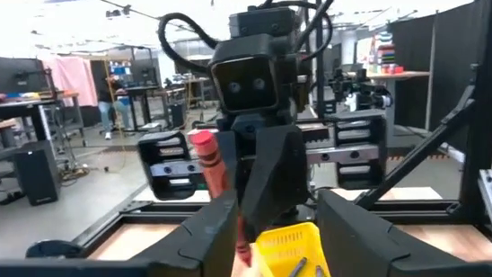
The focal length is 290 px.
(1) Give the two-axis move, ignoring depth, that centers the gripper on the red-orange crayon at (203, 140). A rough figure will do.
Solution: To face the red-orange crayon at (203, 140) head-on, the hand should translate 30 mm to the left and 21 mm up.
